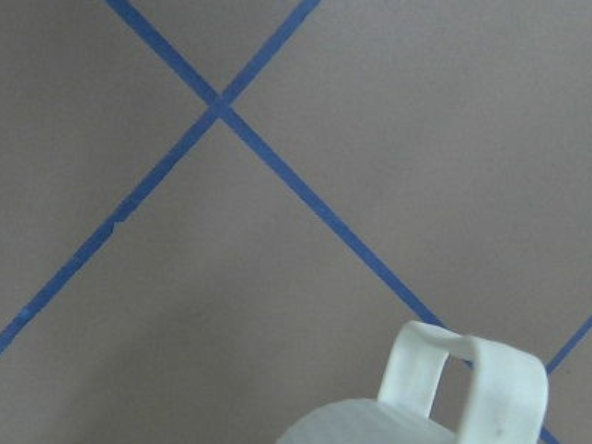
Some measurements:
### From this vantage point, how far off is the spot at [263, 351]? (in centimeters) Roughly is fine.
About 51 cm.

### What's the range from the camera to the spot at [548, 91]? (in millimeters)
It's roughly 550 mm from the lens.

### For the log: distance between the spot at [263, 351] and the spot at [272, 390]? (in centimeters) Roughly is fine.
Best guess: 4 cm.

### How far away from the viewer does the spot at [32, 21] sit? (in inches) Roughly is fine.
It's about 15 in away.

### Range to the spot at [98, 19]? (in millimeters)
It's roughly 406 mm from the lens.

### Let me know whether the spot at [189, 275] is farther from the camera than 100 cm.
no

